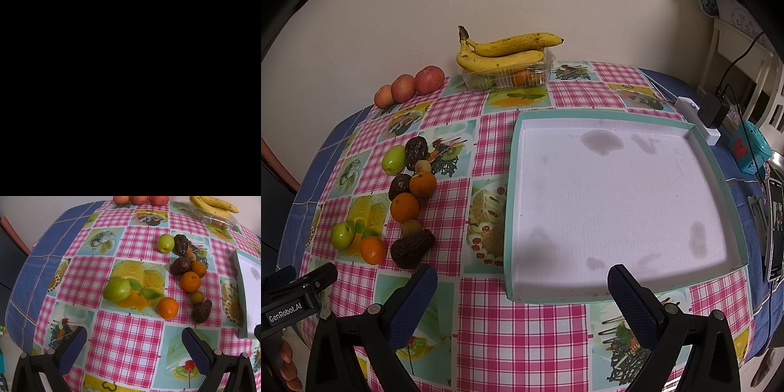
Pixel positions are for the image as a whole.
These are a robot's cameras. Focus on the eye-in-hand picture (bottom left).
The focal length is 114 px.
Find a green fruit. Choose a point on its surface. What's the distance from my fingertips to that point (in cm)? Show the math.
Where the fingertips would meet: pixel (133, 323), depth ≈ 13.1 cm
Green fruit: pixel (117, 290), depth ≈ 18.5 cm
Ahead = object depth - fingertip depth = 18.5 - 13.1 = 5.4 cm
Right of the fingertips ≈ -2.5 cm
Down from the fingertips ≈ -4.0 cm
Distance = sqrt(ahead^2 + right^2 + down^2) = sqrt(5.4^2 + (-2.5)^2 + (-4.0)^2) = 7.2 cm
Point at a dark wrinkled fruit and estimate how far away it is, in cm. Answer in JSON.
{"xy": [201, 311], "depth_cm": 16.0}
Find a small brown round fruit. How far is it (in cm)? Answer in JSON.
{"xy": [198, 296], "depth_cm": 17.7}
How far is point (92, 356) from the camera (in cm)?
17.4
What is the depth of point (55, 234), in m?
0.350
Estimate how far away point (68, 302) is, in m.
0.220
